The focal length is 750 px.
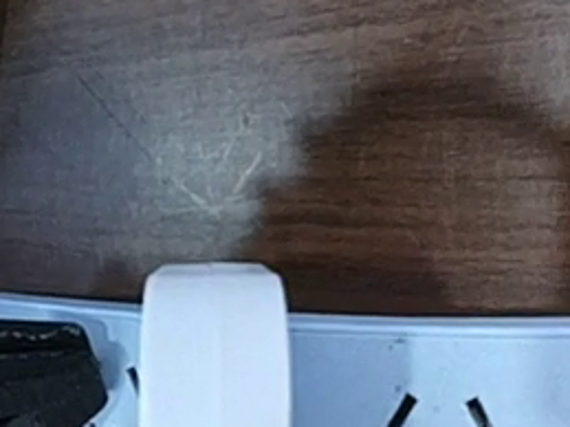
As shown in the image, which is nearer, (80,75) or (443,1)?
(443,1)

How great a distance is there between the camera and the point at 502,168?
137 millimetres

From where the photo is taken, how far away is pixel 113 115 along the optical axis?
0.603ft

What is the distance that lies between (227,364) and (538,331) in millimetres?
66

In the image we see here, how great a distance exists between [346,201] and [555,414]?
0.061 meters

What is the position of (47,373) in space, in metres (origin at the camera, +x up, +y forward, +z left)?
(-0.030, 0.131, 0.043)

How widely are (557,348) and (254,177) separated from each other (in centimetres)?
7.6

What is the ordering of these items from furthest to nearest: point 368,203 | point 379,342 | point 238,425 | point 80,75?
1. point 80,75
2. point 368,203
3. point 379,342
4. point 238,425

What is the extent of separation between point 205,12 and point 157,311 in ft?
0.345

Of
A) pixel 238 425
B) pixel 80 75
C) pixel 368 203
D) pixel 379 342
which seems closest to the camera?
pixel 238 425

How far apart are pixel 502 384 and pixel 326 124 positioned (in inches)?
2.54

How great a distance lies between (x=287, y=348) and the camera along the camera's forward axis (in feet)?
0.262

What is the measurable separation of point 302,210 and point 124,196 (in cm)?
5.0

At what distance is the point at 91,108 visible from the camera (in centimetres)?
18.7

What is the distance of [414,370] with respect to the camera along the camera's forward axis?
0.128 m

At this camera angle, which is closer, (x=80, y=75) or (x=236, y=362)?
(x=236, y=362)

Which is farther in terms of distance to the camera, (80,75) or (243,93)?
(80,75)

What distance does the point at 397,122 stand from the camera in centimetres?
14.7

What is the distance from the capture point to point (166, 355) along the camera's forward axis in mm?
78

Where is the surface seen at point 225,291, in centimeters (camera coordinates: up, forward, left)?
(-0.9, 8.3, 0.7)

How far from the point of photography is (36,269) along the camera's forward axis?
0.657ft

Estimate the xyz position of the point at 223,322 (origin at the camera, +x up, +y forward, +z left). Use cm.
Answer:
(-1.2, 8.0, 0.7)

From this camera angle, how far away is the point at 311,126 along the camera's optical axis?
15.7cm
